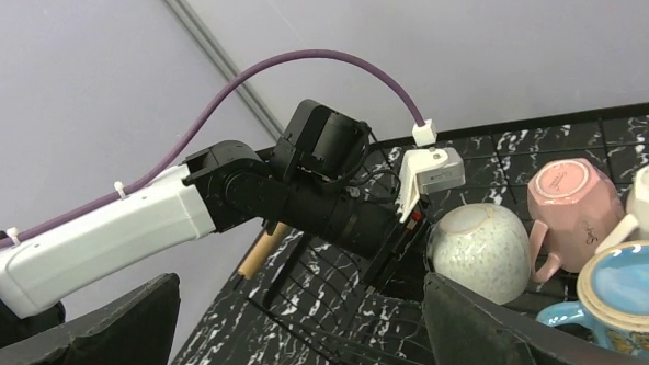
If you packed items into a bag while scanning the picture left to right, would the small cup at pixel 575,206 go in after the wooden handle at pixel 255,259?
Yes
Taking error as where the robot ended minus where it should be, in image x increasing rightward: if it should be at the small cup at pixel 575,206 but ended at the wooden handle at pixel 255,259, is the error negative or positive?
Negative
